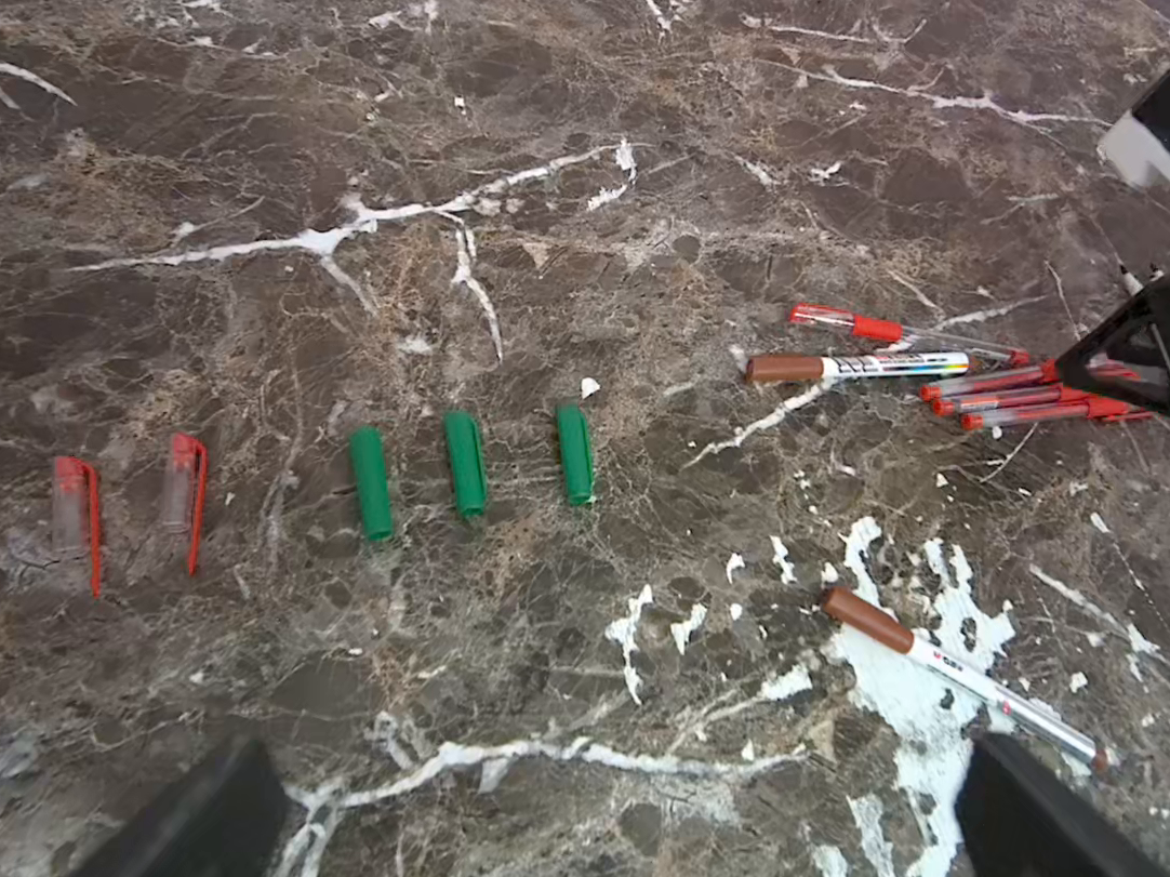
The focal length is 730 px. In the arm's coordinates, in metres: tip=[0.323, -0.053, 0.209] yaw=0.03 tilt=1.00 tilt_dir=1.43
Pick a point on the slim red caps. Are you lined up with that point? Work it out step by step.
Slim red caps: at (75, 509)
Going straight down, the gripper lands at: (466, 793)
Offset right in the image ≈ -0.151 m
Offset up in the image ≈ 0.088 m
Image right, in the arm's axes = (cos(yaw), sin(yaw)) = (cos(0.03), sin(0.03)) = (1.000, 0.030)
Image up, in the arm's axes = (-sin(yaw), cos(yaw)) = (-0.030, 1.000)
Move = offset right × image right + offset up × image up = -0.151 × (1.000, 0.030) + 0.088 × (-0.030, 1.000) = (-0.154, 0.083) m
Target = tip + move = (0.323, -0.053) + (-0.154, 0.083) = (0.169, 0.030) m
Length of the move = √((-0.154)² + 0.083²) = 0.175 m
Lined up (within 0.02 m)? 0.175 ≥ 0.02, so no
